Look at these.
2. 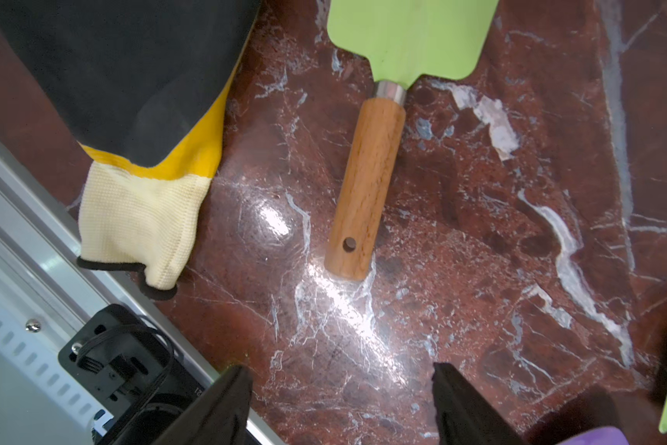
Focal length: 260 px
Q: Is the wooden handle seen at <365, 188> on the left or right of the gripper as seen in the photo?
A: right
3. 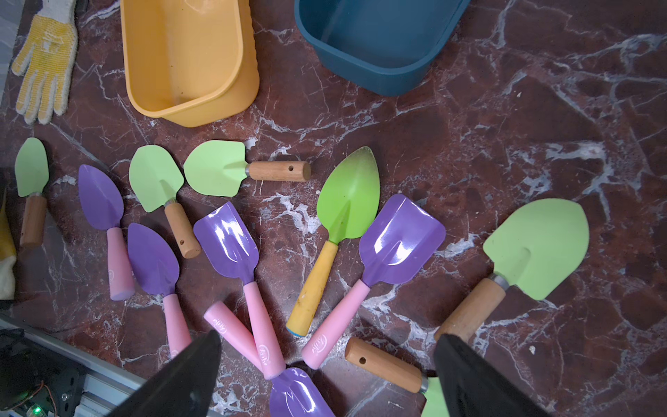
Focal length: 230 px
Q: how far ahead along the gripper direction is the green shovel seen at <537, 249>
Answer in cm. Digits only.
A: 13.9
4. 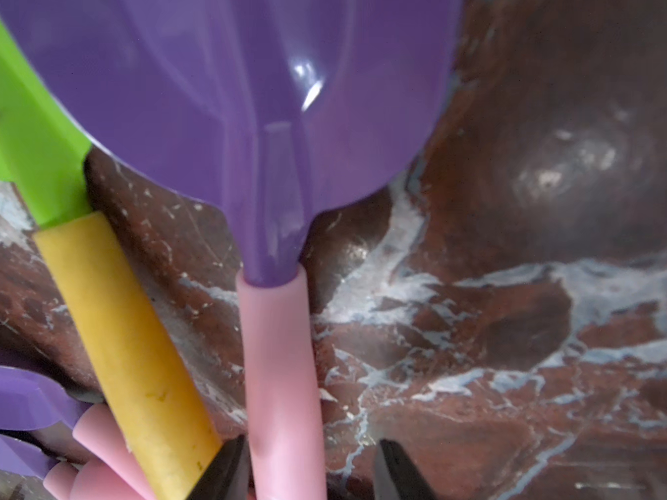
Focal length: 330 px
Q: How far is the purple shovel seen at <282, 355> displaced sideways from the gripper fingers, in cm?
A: 0.7 to the left
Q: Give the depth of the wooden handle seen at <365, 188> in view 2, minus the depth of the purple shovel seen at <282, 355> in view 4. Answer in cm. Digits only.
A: 3.5
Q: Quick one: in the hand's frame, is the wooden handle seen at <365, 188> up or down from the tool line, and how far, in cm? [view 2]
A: 5.0 up
